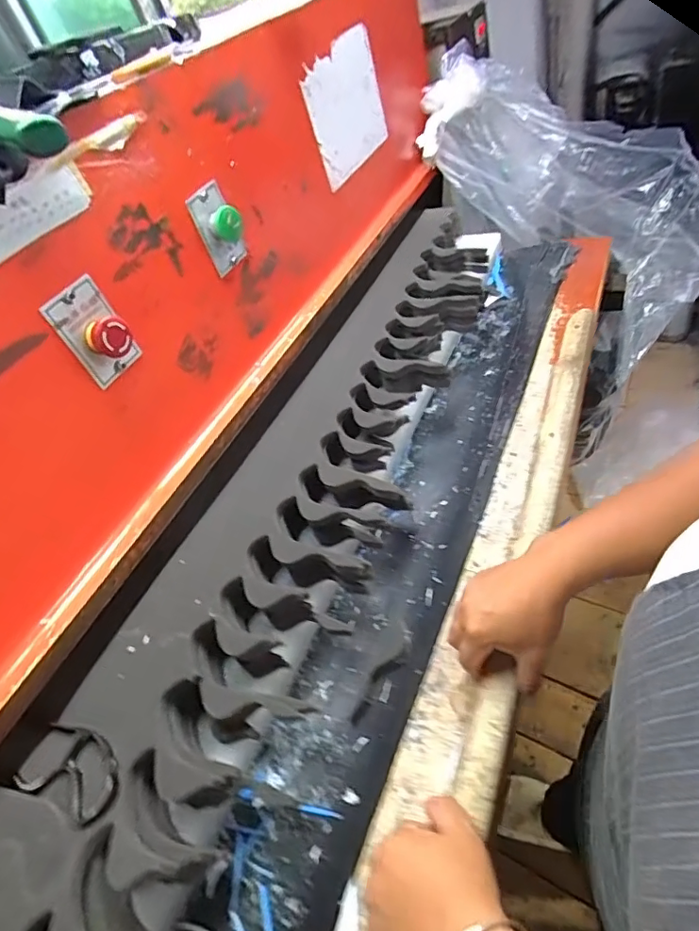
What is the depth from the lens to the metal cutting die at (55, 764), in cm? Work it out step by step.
Opposite edges: (34, 747), (115, 797)
Physical span parallel to the image plane ≈ 8.3 cm
Span in the image = √((115 - 34)² + (797 - 747)²) = 95 px
Focal length ≈ 530 px
Depth = focal length × physical span / span in the image = 530 × 8.3 / 95 = 46.3 cm
